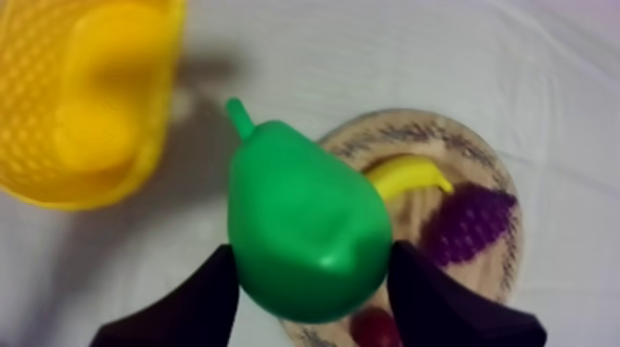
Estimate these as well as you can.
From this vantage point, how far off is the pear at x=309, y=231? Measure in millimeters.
Approximately 119 mm
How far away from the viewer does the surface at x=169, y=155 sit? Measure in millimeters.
Approximately 356 mm
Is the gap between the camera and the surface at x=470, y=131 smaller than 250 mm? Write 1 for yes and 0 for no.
0
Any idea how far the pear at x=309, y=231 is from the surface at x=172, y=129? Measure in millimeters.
Approximately 286 mm
